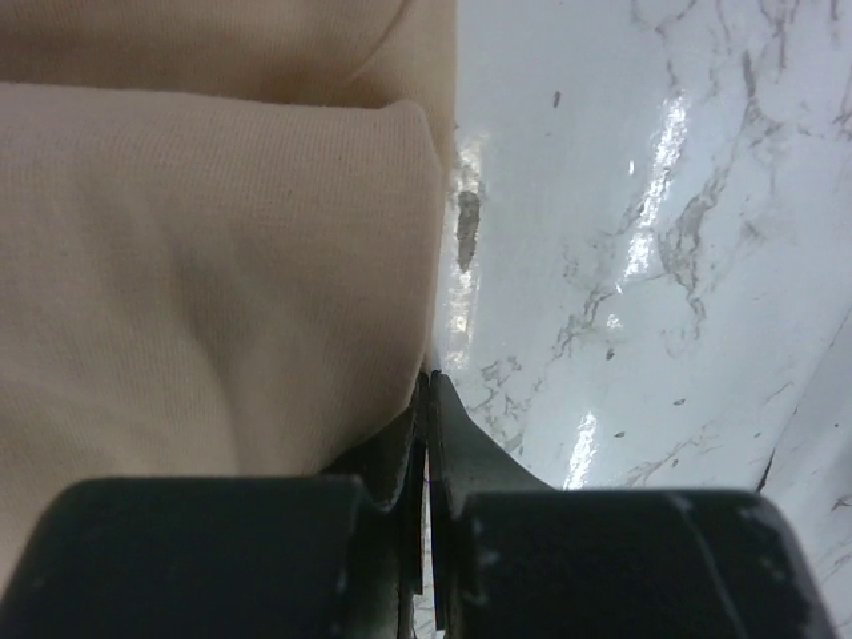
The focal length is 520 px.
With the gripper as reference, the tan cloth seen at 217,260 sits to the left.
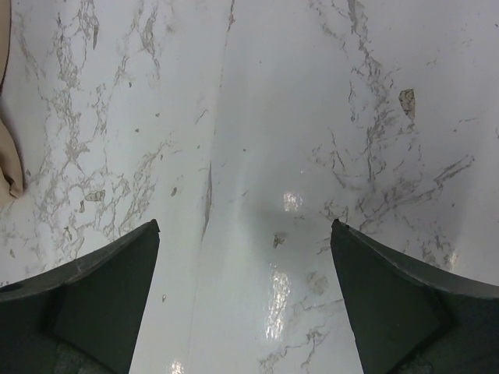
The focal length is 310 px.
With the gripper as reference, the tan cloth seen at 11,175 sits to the left.
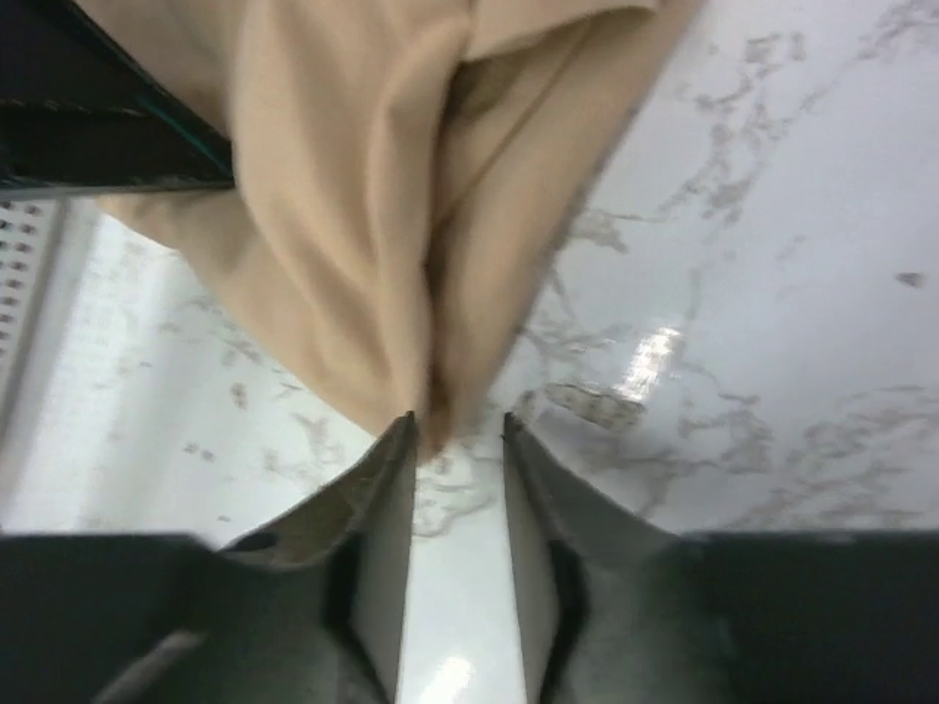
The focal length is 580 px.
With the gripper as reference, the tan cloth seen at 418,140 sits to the left.
